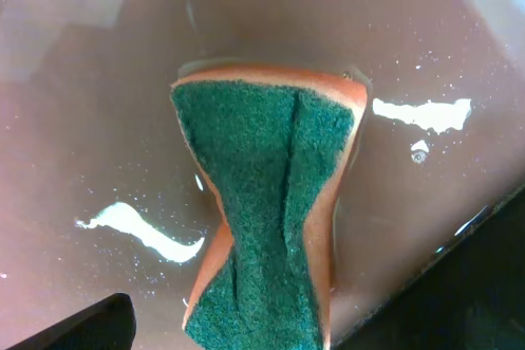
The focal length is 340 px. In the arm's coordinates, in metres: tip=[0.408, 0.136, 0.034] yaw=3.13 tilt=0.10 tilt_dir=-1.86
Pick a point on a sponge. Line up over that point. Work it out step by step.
Sponge: pixel (268, 216)
Going straight down, the gripper lands at: (297, 287)
Error right in the picture ≈ -0.008 m
Error up in the picture ≈ 0.025 m
Picture right, in the arm's axes = (cos(yaw), sin(yaw)) = (cos(3.13), sin(3.13)) = (-1.000, 0.012)
Picture up, in the arm's axes = (-sin(yaw), cos(yaw)) = (-0.012, -1.000)
Move = error right × picture right + error up × picture up = -0.008 × (-1.000, 0.012) + 0.025 × (-0.012, -1.000) = (0.008, -0.025) m
Goal = tip + move = (0.408, 0.136) + (0.008, -0.025) = (0.416, 0.111) m
Distance to move = √(0.008² + (-0.025)²) = 0.026 m
Lined up to begin with (within 0.02 m)? 0.026 ≥ 0.02, so no
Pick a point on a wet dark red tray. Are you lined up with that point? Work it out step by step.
Wet dark red tray: pixel (57, 126)
Going straight down, the gripper lands at: (297, 287)
Error right in the picture ≈ -0.078 m
Error up in the picture ≈ 0.046 m
Picture right, in the arm's axes = (cos(yaw), sin(yaw)) = (cos(3.13), sin(3.13)) = (-1.000, 0.012)
Picture up, in the arm's axes = (-sin(yaw), cos(yaw)) = (-0.012, -1.000)
Move = error right × picture right + error up × picture up = -0.078 × (-1.000, 0.012) + 0.046 × (-0.012, -1.000) = (0.077, -0.047) m
Goal = tip + move = (0.408, 0.136) + (0.077, -0.047) = (0.485, 0.089) m
Distance to move = √(0.077² + (-0.047)²) = 0.090 m
Lined up (within 0.02 m)? 0.090 ≥ 0.02, so no
